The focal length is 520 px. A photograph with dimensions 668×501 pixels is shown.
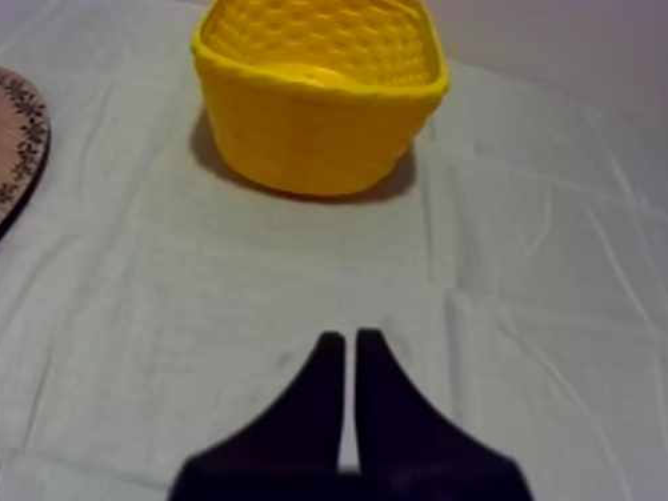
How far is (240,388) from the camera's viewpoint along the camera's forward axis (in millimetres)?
272

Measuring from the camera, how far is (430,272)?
357mm

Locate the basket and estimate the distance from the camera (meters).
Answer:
(319, 99), 0.299 meters

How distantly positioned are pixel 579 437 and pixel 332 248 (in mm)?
208

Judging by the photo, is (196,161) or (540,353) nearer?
(540,353)

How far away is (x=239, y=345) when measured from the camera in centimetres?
28.9

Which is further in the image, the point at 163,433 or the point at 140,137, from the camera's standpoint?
the point at 140,137

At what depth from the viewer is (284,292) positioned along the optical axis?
32.1 cm

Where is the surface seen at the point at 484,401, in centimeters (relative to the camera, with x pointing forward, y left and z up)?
(29.6, -9.1, -9.2)

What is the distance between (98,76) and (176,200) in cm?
19.0

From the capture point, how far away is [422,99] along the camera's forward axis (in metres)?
0.315

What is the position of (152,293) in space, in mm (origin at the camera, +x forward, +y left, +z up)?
(298, 109, -26)

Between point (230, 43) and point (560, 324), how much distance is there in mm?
349

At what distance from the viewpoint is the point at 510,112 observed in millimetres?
544

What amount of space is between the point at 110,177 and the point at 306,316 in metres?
0.180

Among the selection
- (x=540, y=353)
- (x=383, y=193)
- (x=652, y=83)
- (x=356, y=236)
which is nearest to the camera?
(x=540, y=353)

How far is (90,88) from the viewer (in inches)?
16.51

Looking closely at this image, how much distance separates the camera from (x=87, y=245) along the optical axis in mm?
311
